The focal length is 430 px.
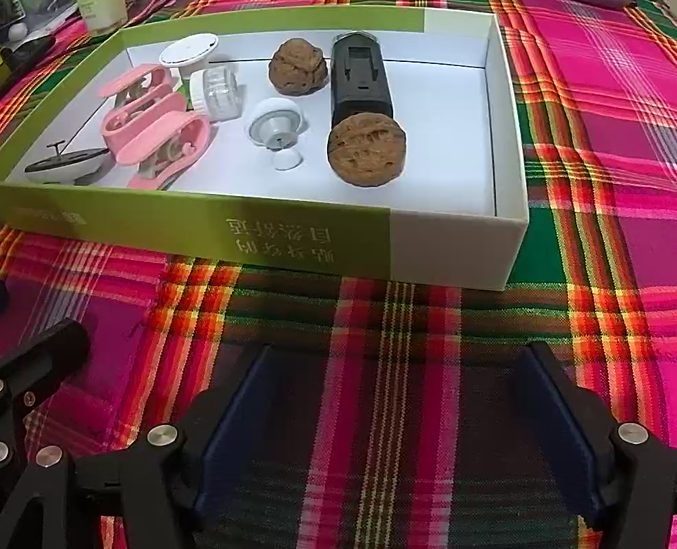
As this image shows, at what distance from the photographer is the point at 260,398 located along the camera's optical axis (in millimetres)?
101

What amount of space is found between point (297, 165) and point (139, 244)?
0.073 meters

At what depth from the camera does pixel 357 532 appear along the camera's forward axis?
0.098 meters

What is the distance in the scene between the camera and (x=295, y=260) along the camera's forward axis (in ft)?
0.450

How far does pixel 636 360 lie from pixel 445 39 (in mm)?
180

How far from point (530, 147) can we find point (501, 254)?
0.270 feet

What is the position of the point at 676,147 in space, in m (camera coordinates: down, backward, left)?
(-0.064, -0.162, -0.175)

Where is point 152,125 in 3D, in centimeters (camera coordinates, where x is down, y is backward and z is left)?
(-6.4, -16.7, 8.4)

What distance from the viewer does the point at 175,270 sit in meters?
0.150

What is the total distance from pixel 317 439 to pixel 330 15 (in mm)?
202

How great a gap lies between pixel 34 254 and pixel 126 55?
0.510ft

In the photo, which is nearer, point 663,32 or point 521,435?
point 521,435

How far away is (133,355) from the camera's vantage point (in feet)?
0.438

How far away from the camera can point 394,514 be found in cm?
9.9

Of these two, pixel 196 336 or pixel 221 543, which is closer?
pixel 221 543

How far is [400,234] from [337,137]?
55 mm

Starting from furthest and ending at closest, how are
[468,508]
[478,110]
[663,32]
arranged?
[663,32] → [478,110] → [468,508]

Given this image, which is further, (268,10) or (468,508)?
(268,10)

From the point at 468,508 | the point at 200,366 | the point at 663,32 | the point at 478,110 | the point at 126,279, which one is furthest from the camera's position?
the point at 663,32

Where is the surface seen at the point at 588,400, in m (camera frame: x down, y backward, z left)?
(0.029, -0.079, -0.054)

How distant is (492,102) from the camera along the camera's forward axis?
0.176 m

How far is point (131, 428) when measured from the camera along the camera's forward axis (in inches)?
4.70

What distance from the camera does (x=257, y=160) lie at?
0.178m
